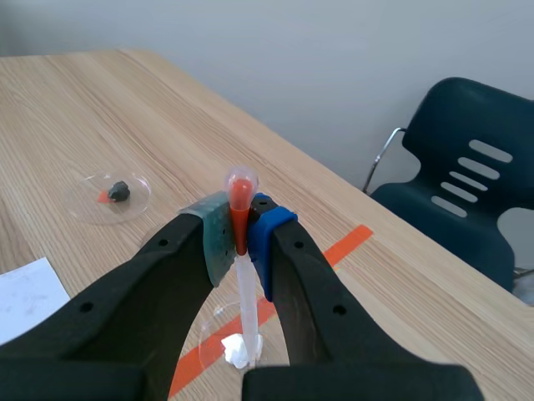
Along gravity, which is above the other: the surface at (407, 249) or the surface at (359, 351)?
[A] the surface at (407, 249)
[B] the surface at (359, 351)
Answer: [B]
